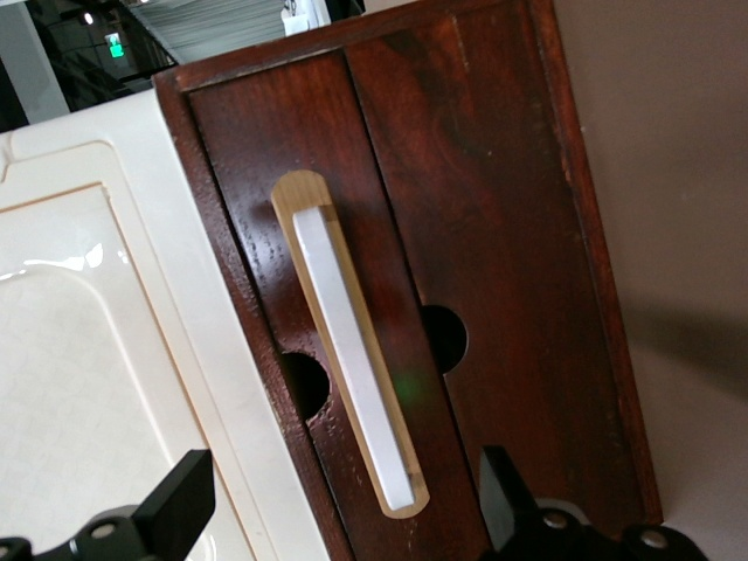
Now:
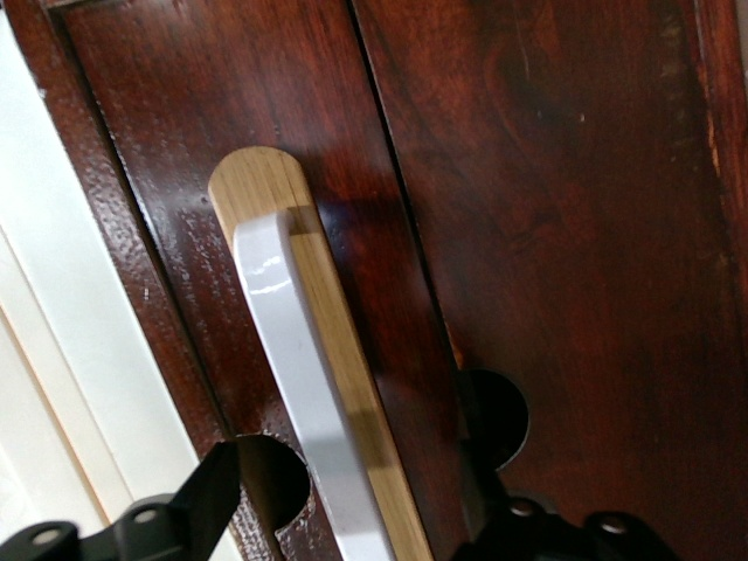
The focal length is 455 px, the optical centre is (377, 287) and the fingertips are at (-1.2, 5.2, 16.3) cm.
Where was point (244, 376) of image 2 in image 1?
[288, 312]
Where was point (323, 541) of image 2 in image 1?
[338, 428]
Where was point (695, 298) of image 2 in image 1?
[563, 260]
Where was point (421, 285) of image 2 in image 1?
[398, 253]
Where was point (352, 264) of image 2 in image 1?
[356, 241]
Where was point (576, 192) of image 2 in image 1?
[488, 196]
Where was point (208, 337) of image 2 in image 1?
[266, 288]
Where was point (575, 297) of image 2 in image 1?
[491, 259]
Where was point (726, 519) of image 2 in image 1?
[593, 402]
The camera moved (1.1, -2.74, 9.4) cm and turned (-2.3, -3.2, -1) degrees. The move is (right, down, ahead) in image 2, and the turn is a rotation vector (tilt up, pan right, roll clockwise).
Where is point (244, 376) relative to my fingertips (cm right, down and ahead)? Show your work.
Same point in image 1: (288, 312)
Lens distortion: small
Corrected for the turn = (288, 312) rotated by (2.3, 3.2, 1) degrees = (314, 292)
Parallax in y = 292 − 376 = -84 px
Pixels from centre = 292 − 287 = 5 px
Depth = (focal length × move down − pixels from centre × move ahead) / parallax = (455 × (-2.74) − 5 × 9.4) / (-84) = (-1246.7 − 47) / (-84) = -1293.7 / (-84) = 15.4 cm
Right of the camera = (x − centre x) × depth / focal length = (244 − 377) × 15.4 / 455 = -4.5 cm
Down from the camera = (y − centre y) × depth / focal length = (376 − 287) × 15.4 / 455 = 3.0 cm
From the fingertips = (right, down, depth) − fingertips = (-4.5, 3.0, 15.4) − (-1.2, 5.2, 16.3) = (-3.3, -2.2, -0.9) cm
Between the fingers? no
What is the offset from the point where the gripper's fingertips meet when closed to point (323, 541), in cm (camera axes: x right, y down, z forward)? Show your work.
Same point in image 1: (338, 428)
Lens distortion: small
Corrected for the turn = (338, 428) rotated by (2.3, 3.2, 1) degrees = (362, 407)
Parallax in y = 407 − 541 = -134 px
Pixels from centre = 407 − 287 = 120 px
Depth = (focal length × move down − pixels from centre × move ahead) / parallax = (455 × (-2.74) − 120 × 9.4) / (-134) = (-1246.7 − 1128) / (-134) = -2374.7 / (-134) = 17.7 cm
Right of the camera = (x − centre x) × depth / focal length = (323 − 377) × 17.7 / 455 = -2.1 cm
Down from the camera = (y − centre y) × depth / focal length = (541 − 287) × 17.7 / 455 = 9.9 cm
From the fingertips = (right, down, depth) − fingertips = (-2.1, 9.9, 17.7) − (-1.2, 5.2, 16.3) = (-0.9, 4.7, 1.4) cm
Between the fingers? no
